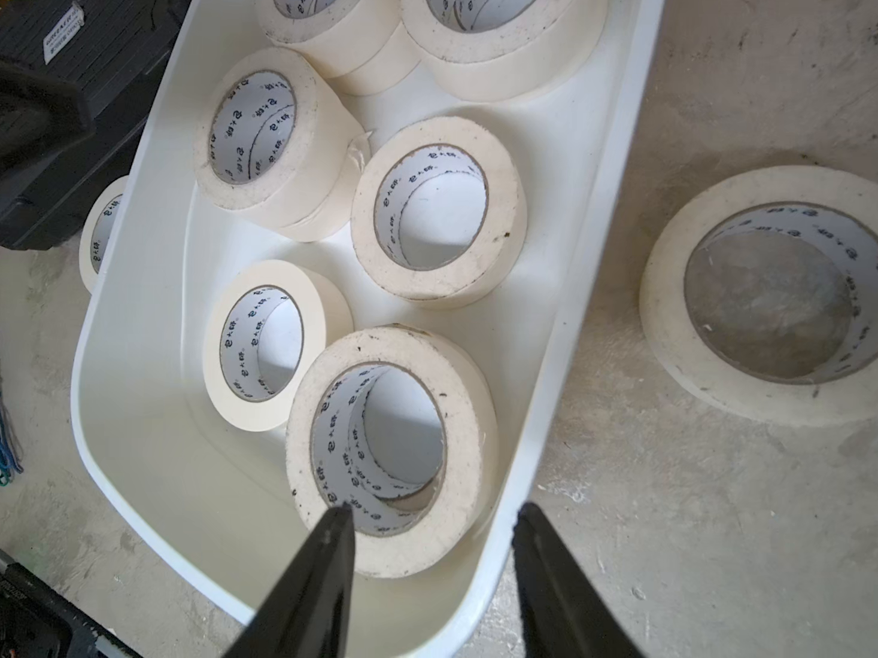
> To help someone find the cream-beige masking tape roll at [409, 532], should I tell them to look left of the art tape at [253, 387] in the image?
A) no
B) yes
A) no
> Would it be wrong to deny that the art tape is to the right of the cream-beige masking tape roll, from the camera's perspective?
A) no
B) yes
A) no
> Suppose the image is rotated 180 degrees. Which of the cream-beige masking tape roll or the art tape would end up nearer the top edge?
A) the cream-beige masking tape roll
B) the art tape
A) the cream-beige masking tape roll
